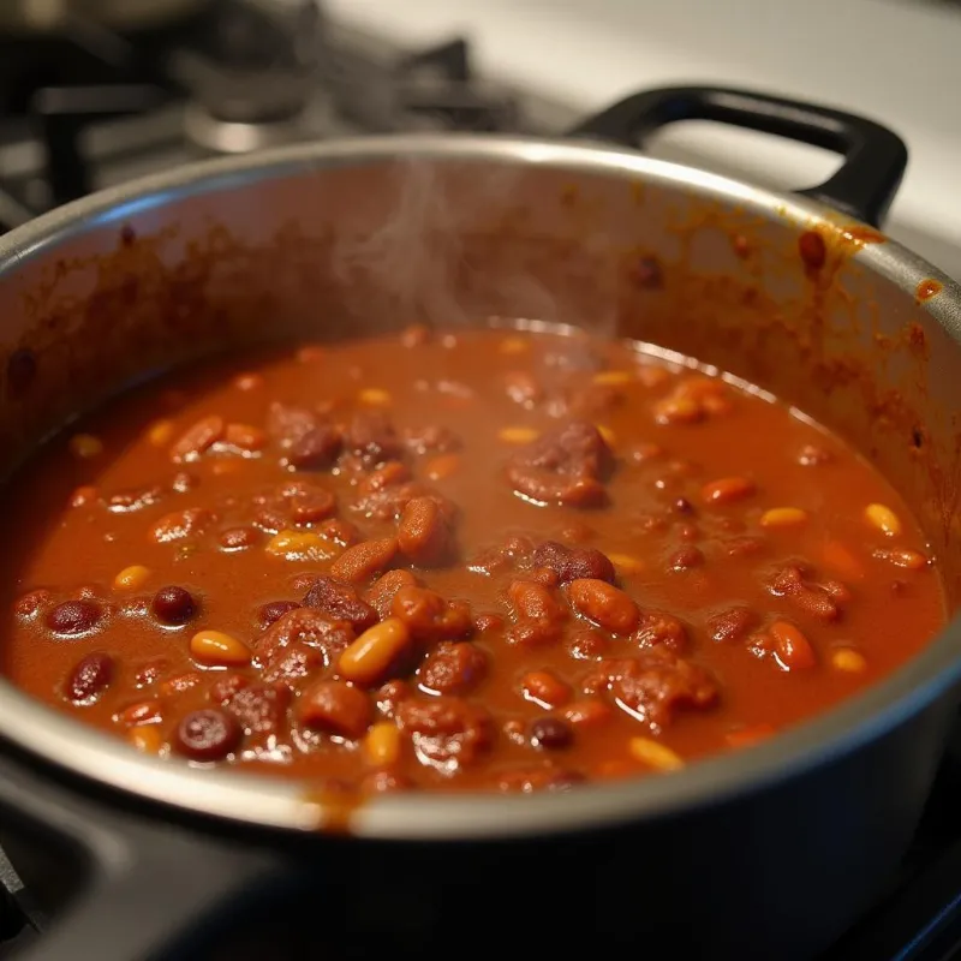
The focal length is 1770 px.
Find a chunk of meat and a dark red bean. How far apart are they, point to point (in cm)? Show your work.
Chunk of meat: pixel (658, 685), depth ≈ 39.1 cm
Dark red bean: pixel (207, 735), depth ≈ 37.8 cm
Gap across the image ≈ 9.8 cm
Depth gap = 39.1 - 37.8 = 1.3 cm
Straight-line distance = √(gap across the image² + depth gap²) = √(9.8² + 1.3²) = 9.9 cm
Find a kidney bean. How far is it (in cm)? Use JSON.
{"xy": [573, 562], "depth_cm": 42.7}
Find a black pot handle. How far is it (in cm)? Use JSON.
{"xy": [781, 120], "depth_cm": 47.1}
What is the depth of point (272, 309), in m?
0.536
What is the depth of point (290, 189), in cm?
50.7
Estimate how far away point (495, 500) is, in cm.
46.4
